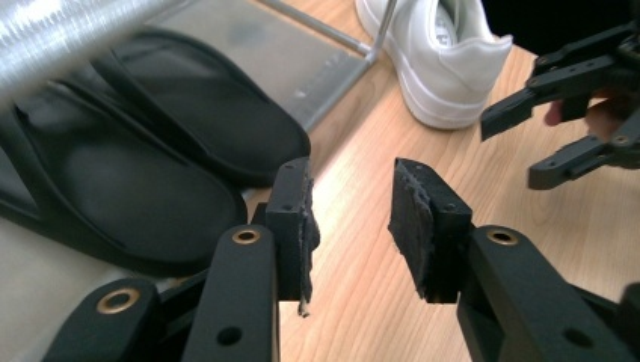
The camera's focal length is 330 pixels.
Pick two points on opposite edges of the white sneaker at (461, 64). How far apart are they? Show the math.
Physical size ≈ 12.0 cm
Endpoints: (394, 64), (503, 64)
Size in the image = 503 - 394 = 109 px
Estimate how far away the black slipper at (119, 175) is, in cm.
24.9
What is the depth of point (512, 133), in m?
0.379
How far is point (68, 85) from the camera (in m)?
0.282
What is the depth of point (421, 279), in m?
0.084
